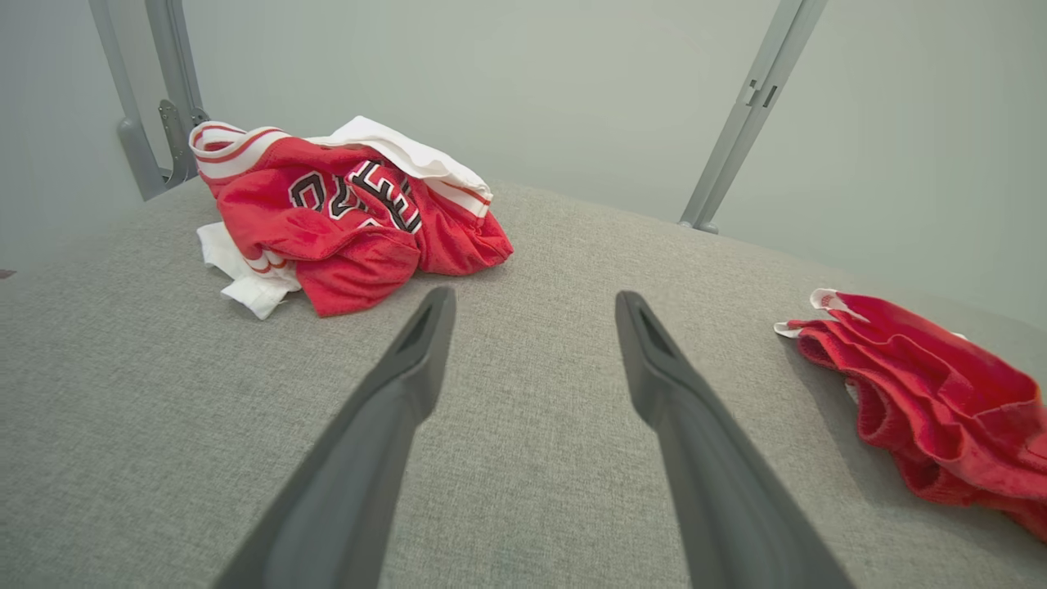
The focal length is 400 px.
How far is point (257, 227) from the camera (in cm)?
21.0
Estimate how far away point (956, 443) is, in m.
0.178
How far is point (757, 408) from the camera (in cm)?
23.3
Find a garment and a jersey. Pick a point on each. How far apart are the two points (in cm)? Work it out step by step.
Garment: pixel (932, 393), depth ≈ 19.8 cm
Jersey: pixel (352, 222), depth ≈ 23.9 cm
Offset across the image ≈ 33.2 cm
Depth offset = 23.9 - 19.8 = 4.1 cm
Straight-line distance = √(offset across the image² + depth offset²) = √(33.2² + 4.1²) = 33.5 cm
